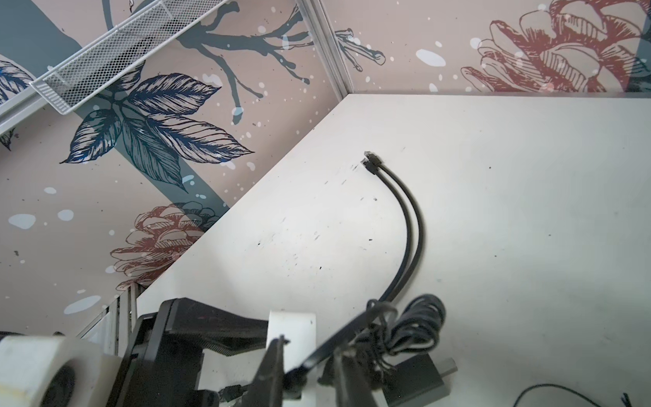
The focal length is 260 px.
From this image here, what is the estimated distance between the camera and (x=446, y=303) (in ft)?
0.920

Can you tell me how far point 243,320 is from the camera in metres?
0.160

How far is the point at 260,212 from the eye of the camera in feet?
1.794

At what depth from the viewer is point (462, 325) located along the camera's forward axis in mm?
262

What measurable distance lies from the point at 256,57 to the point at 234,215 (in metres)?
0.360

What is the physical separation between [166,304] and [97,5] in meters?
0.563

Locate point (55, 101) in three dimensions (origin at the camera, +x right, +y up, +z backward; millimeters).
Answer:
(-415, 147, -371)

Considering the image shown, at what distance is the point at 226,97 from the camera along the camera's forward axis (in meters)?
0.600

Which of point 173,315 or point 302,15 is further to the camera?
point 302,15

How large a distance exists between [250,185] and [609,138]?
65.2 cm

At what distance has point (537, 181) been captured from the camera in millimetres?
325

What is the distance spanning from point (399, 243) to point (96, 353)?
31.5 centimetres

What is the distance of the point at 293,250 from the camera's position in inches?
16.93

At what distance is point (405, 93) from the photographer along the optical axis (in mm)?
641

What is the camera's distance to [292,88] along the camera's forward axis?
69.1 cm

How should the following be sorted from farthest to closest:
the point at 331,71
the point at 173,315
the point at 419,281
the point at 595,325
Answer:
the point at 331,71 → the point at 419,281 → the point at 595,325 → the point at 173,315

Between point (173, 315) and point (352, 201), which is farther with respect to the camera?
point (352, 201)

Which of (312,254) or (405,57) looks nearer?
(312,254)

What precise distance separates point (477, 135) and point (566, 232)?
184mm

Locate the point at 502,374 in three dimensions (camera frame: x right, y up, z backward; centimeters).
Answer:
(14.6, -13.3, -22.8)

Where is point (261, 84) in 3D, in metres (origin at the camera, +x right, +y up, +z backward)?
(-0.162, 0.278, -0.641)

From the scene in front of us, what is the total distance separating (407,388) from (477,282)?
125 millimetres

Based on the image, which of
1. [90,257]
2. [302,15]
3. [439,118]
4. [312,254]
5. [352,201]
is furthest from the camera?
[302,15]
